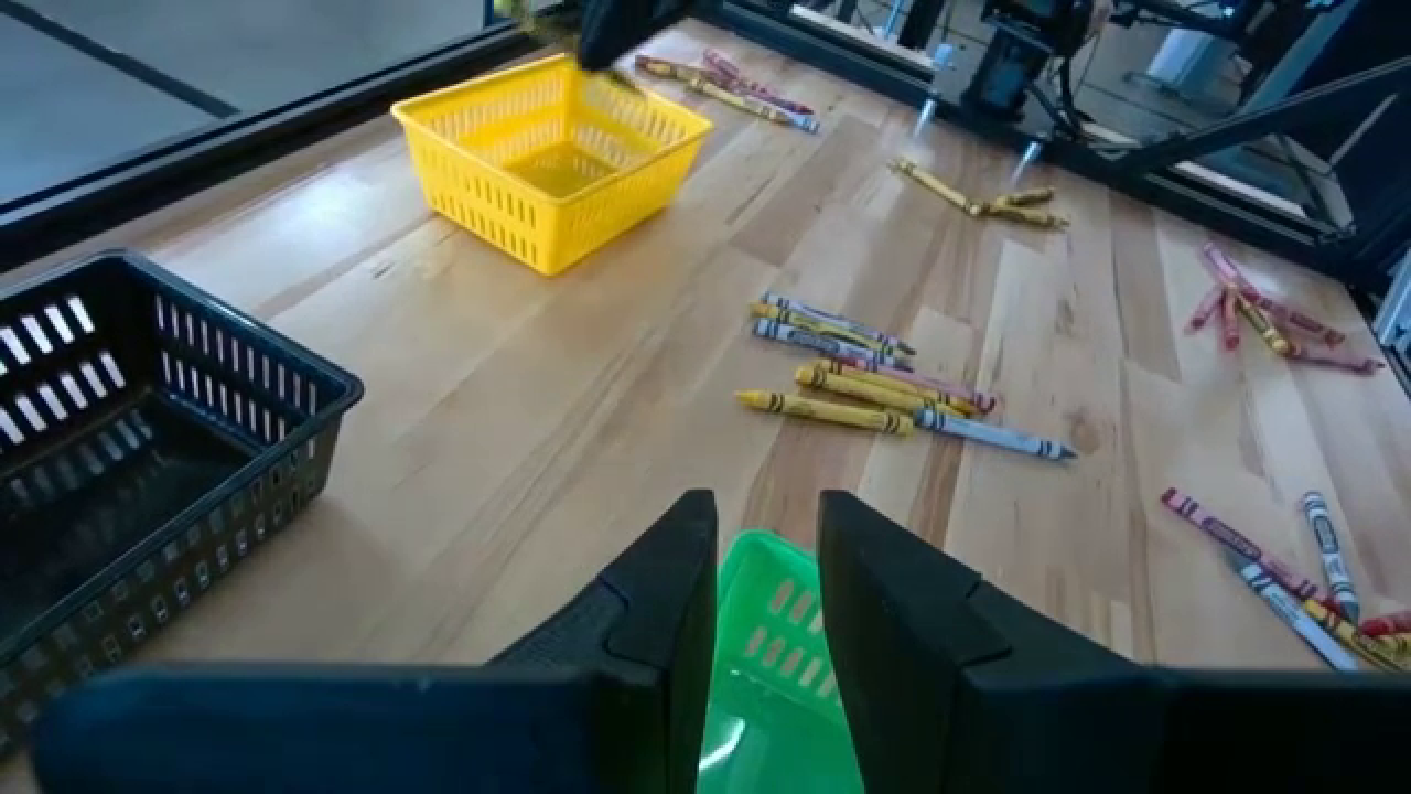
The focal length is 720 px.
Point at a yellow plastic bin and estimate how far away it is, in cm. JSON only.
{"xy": [552, 153], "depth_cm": 46.6}
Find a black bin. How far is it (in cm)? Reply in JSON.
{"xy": [173, 411], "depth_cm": 26.8}
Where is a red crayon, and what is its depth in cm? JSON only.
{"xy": [1182, 506], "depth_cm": 37.2}
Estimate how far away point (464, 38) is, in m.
0.536
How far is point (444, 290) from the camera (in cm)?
35.8
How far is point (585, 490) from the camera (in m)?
0.293
